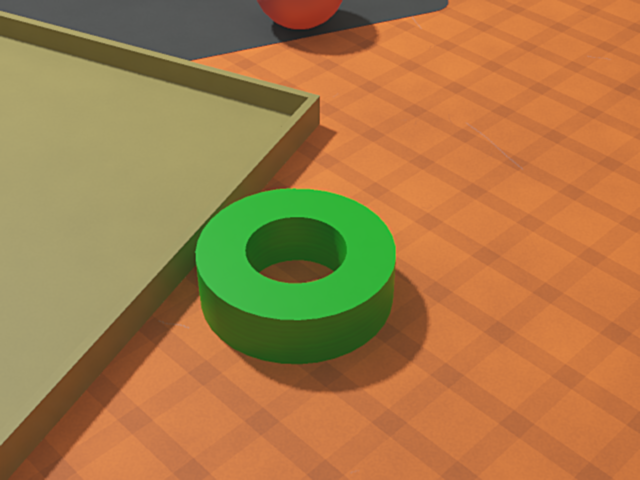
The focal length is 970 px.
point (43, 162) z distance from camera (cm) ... 37
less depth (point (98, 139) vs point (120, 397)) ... point (120, 397)
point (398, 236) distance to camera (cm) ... 34
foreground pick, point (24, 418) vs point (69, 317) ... point (24, 418)
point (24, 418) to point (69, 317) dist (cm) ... 5
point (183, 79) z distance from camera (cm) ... 41
